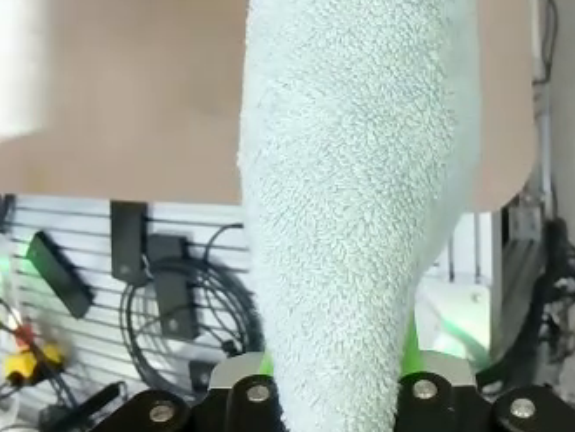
Measured point to point, the table at (x=166, y=49) and the spot at (x=352, y=405) are 56.5 centimetres apart.
The table at (x=166, y=49) is at a depth of 61.5 centimetres.
The spot at (x=180, y=126) and the spot at (x=74, y=182) differ in depth, and the closer of them is the spot at (x=180, y=126).
The depth of the spot at (x=347, y=307) is 10.8 centimetres.
In the real scene, the spot at (x=30, y=342) and the spot at (x=74, y=182) are separated by 45.5 centimetres, point to point.
Between the spot at (x=236, y=319) and the spot at (x=30, y=342), the one lying at greater depth is the spot at (x=30, y=342).
In the depth comparison of the spot at (x=161, y=378) and the spot at (x=352, y=405), the closer one is the spot at (x=352, y=405).
